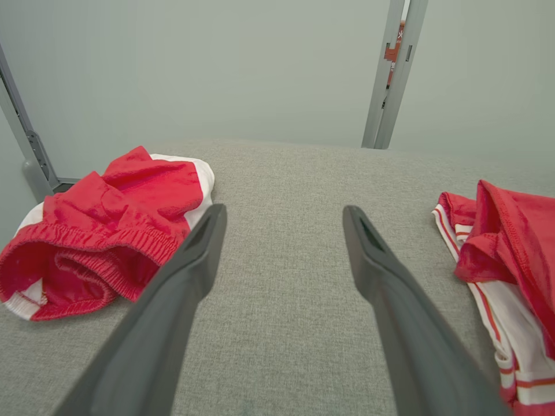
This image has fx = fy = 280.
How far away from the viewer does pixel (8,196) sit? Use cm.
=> around 59.5 cm
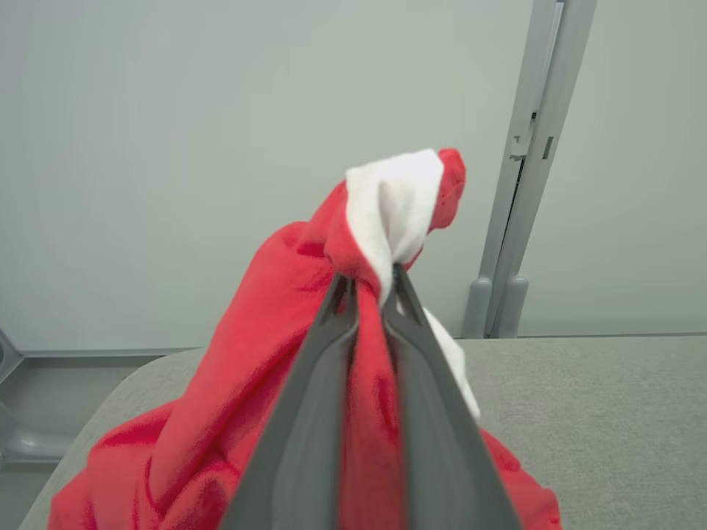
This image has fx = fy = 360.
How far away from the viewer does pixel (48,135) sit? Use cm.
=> around 51.6 cm
